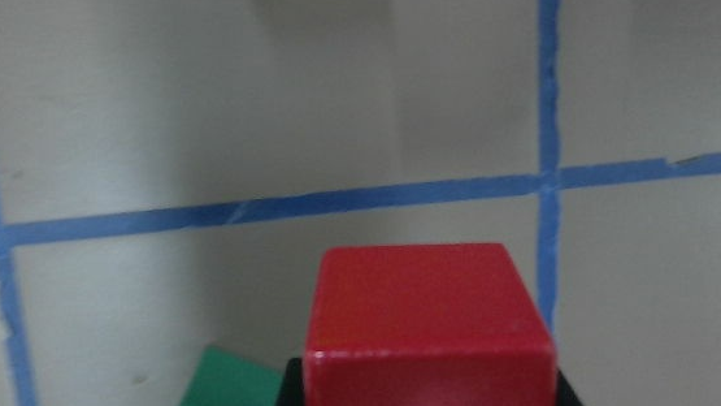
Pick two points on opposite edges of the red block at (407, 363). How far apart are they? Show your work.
True span ≈ 5.0 cm
Edge pixels: (304, 363), (555, 363)
Span in the image = 555 - 304 = 251 px
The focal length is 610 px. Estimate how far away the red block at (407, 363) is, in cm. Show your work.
Depth = focal length * true span / span in the image = 610 * 5.0 / 251 = 12.2 cm
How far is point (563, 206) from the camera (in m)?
0.285
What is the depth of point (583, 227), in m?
0.288
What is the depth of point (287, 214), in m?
0.278
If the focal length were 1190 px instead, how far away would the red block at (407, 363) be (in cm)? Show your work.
Depth = focal length * true span / span in the image = 1190 * 5.0 / 251 = 23.7 cm
